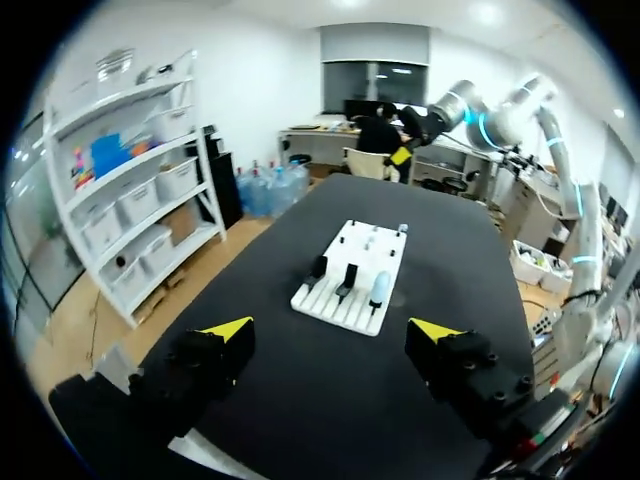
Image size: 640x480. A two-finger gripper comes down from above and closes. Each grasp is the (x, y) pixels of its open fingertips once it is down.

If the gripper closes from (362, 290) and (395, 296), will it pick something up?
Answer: Yes

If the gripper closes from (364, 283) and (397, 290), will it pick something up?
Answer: Yes

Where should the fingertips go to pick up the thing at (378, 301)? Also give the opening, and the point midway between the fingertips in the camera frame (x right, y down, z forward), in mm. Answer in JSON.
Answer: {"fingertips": [[365, 290], [391, 298]], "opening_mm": 45, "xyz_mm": [80, 83, 332]}

